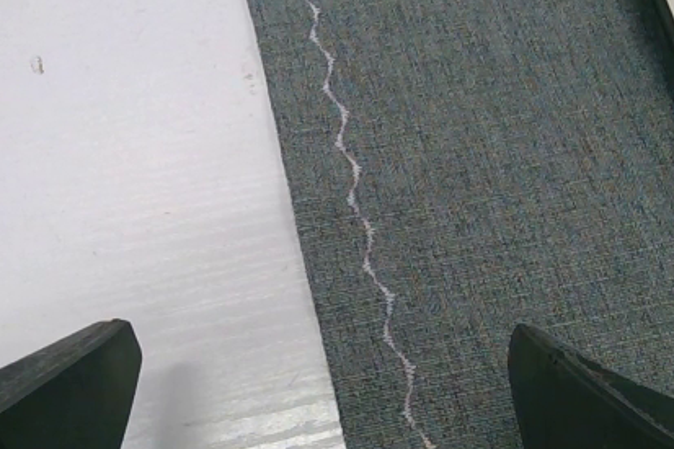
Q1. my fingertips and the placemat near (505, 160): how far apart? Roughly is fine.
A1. Close to 9 cm.

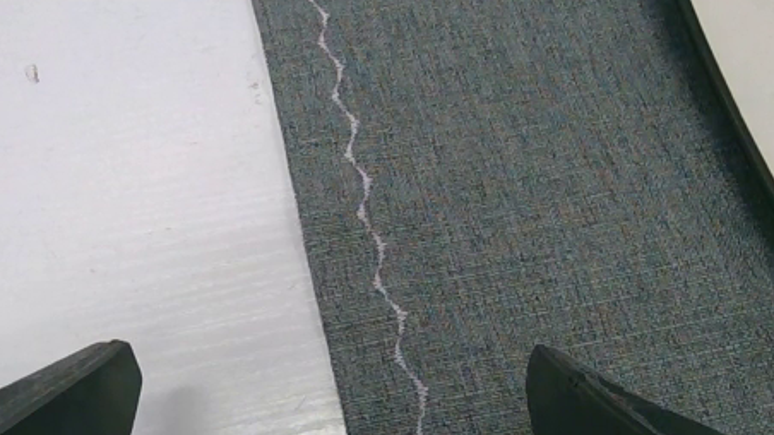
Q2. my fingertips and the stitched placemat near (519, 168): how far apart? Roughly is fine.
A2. Close to 9 cm.

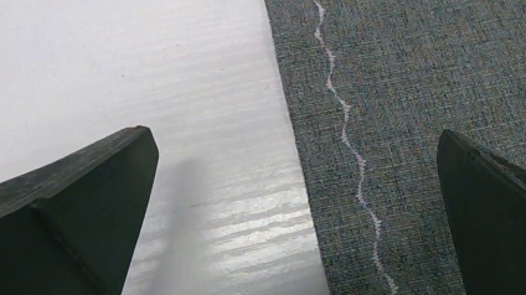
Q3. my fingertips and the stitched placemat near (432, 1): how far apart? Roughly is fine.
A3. Close to 9 cm.

